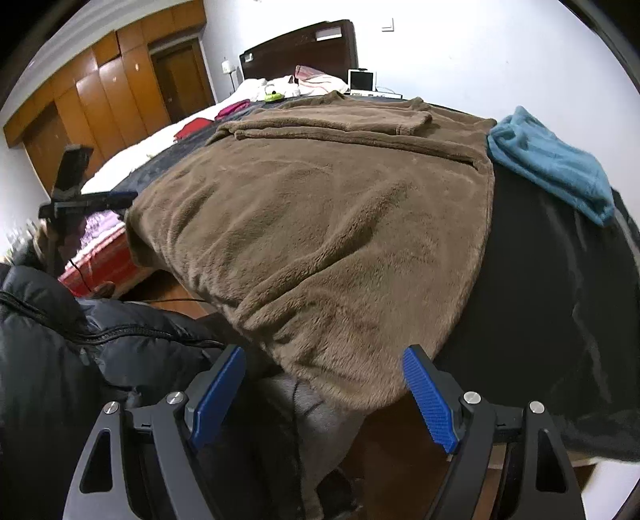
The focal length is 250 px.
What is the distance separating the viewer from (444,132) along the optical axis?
0.301m

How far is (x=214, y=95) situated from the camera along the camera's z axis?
113.92 inches

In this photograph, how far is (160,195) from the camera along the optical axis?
290 millimetres

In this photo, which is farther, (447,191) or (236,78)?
(236,78)

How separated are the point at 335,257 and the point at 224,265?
85 mm

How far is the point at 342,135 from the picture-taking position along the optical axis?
0.303 metres

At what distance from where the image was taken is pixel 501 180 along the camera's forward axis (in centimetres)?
24.0

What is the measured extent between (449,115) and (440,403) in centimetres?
53.0

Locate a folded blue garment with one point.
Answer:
(552, 164)

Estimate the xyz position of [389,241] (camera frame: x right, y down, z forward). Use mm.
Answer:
(47, -30, 173)

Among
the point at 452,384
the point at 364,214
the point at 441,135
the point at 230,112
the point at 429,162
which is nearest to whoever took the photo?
the point at 452,384

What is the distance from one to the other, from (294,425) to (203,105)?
4.492m

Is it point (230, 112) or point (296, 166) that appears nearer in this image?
point (296, 166)

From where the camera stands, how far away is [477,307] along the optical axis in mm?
143

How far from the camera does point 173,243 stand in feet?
0.692

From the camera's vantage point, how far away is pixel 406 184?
219 millimetres

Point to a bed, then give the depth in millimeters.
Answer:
(132, 156), 1266 millimeters

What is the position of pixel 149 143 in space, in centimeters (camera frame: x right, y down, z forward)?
(-139.2, -110.1, 136.6)

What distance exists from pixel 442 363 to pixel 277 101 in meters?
0.891
